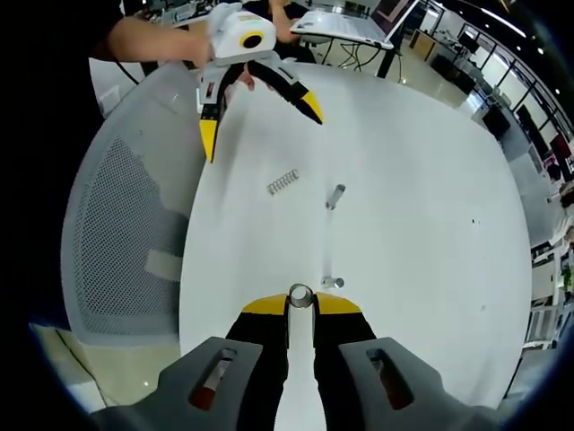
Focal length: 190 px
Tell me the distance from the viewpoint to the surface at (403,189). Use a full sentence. The surface at (403,189) lies at roughly 30.9 cm from the camera.
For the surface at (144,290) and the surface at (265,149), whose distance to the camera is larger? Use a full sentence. Comparing how far the surface at (144,290) and the surface at (265,149) are from the camera, the farther is the surface at (265,149).
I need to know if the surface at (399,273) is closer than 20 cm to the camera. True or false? False
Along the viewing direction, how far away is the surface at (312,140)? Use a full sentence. Along the camera's viewing axis, the surface at (312,140) is 33.0 cm out.
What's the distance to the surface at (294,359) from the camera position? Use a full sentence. Looking through the camera, the surface at (294,359) is about 20.0 cm away.
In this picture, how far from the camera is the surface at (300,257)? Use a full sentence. The distance from the camera to the surface at (300,257) is 25.3 cm.
